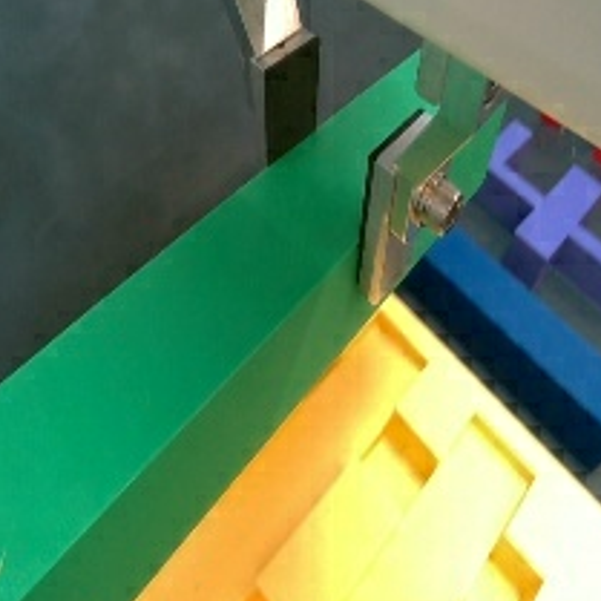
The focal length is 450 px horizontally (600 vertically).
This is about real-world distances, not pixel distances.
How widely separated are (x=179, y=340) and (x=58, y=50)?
0.864 feet

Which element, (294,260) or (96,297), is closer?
(294,260)

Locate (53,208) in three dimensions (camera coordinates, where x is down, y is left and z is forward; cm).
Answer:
(-4.6, 16.4, 29.8)

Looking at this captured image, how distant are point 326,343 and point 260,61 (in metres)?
0.064

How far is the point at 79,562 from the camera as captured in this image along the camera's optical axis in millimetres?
88

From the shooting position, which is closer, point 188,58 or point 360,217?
point 360,217

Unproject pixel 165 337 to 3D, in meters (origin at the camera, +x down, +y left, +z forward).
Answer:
(0.007, 0.032, 0.108)

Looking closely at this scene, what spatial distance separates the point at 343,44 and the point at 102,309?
37.2cm

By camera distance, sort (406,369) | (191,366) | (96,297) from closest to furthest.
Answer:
(191,366)
(406,369)
(96,297)

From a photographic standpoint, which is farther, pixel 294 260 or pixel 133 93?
pixel 133 93

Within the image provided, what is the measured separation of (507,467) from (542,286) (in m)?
0.170

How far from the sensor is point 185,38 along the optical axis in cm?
34.3

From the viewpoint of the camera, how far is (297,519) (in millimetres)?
233

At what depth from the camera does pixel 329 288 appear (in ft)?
0.410

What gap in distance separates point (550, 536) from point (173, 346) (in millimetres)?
211

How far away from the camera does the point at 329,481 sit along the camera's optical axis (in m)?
0.243

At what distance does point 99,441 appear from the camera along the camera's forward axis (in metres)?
0.095

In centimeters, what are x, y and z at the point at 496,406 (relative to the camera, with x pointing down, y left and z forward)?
(4.6, -11.2, 25.6)

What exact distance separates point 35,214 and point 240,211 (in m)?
0.224

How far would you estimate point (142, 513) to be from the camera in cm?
9.9

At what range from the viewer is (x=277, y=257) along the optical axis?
0.123 metres

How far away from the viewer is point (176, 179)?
34.2cm

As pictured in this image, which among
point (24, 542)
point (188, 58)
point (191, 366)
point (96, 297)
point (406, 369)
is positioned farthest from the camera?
point (188, 58)
